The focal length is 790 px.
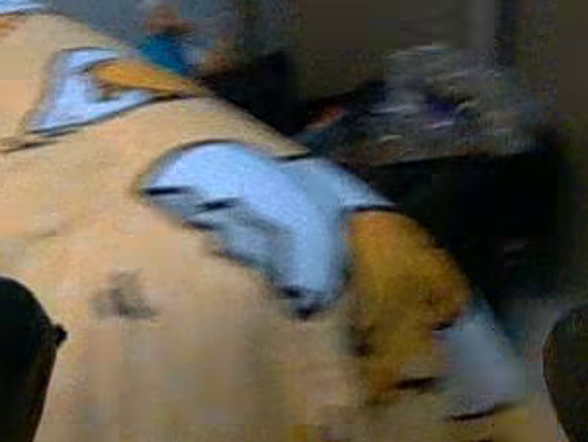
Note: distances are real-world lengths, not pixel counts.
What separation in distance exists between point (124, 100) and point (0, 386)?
0.435 metres

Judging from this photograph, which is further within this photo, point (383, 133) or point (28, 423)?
point (383, 133)

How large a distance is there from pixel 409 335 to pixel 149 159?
17.7 cm

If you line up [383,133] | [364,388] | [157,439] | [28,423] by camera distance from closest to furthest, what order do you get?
[28,423], [157,439], [364,388], [383,133]

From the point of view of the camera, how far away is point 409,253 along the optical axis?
46.9cm

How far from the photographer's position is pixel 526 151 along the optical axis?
1.056 metres

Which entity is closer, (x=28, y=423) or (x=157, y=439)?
(x=28, y=423)

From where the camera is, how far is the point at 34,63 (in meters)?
0.572

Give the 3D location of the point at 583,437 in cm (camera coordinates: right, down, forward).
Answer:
(3.5, 2.7, 9.8)

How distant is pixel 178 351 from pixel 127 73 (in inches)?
9.94

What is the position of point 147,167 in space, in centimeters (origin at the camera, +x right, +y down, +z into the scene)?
(-7.9, -2.8, 42.2)

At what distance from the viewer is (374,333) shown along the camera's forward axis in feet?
1.391

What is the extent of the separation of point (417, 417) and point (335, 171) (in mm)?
156

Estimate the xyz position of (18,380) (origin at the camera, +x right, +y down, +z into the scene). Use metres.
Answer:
(-0.032, 0.018, 0.088)

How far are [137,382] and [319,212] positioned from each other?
0.449 feet

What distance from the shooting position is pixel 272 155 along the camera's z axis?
451mm

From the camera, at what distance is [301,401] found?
39.0 centimetres

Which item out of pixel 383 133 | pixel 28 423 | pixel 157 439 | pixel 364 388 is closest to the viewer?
pixel 28 423

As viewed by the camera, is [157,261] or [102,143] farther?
[102,143]

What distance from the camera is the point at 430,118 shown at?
1.097 metres

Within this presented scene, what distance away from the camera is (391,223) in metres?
0.469

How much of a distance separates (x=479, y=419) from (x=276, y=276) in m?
0.223

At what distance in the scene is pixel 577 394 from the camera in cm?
9.8
